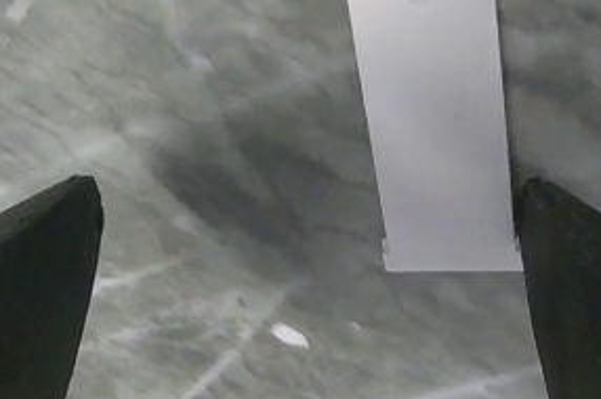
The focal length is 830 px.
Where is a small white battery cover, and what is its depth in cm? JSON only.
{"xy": [431, 114], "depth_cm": 14.7}
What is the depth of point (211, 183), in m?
0.165
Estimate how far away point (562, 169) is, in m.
0.147
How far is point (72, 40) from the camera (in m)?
0.156
